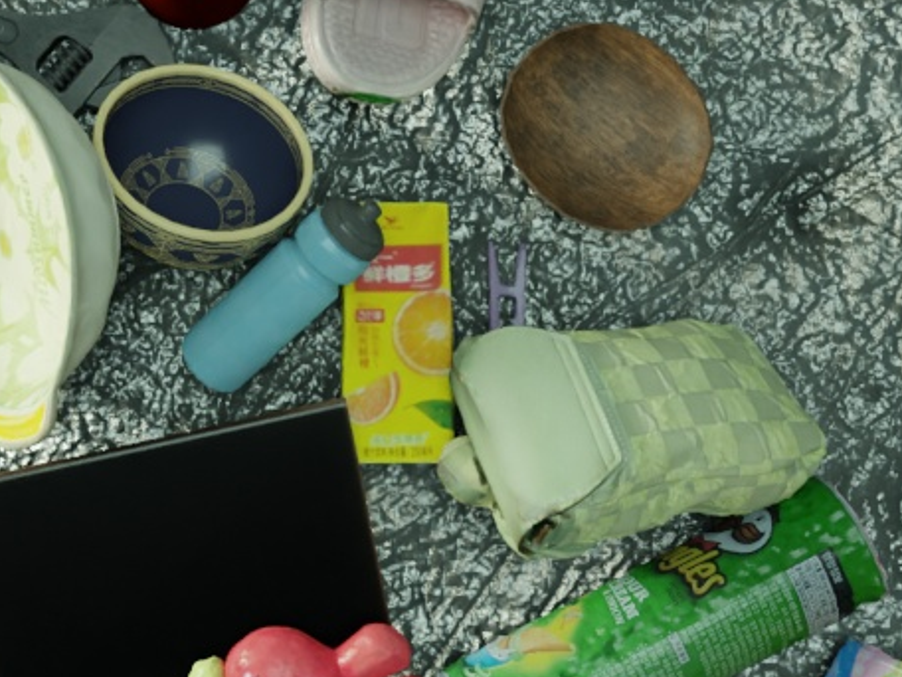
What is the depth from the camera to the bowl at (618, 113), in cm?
95.8
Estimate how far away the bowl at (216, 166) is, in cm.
93.2
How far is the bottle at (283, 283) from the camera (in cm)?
91.6
